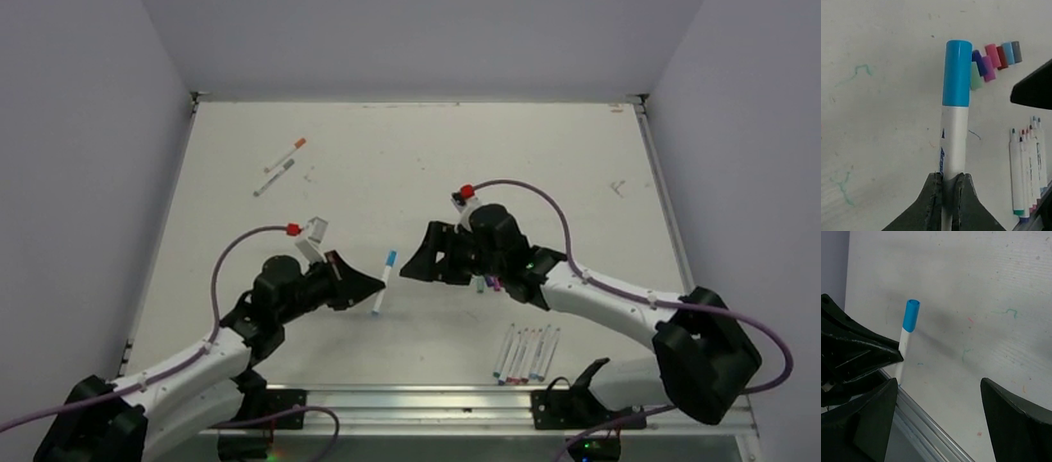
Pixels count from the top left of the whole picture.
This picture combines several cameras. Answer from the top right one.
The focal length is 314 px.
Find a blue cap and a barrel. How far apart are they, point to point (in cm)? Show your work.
Blue cap: pixel (957, 73), depth ~ 13.7 cm
Barrel: pixel (952, 134), depth ~ 13.7 cm
Offset across the image ~ 2.7 cm
Depth offset = 13.7 - 13.7 = 0.0 cm
Total distance = sqrt(offset across the image**2 + depth offset**2) = sqrt(2.7**2 + 0.0**2) = 2.7 cm
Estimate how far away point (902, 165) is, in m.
0.262
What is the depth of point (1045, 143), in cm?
50.8
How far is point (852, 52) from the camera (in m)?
0.236
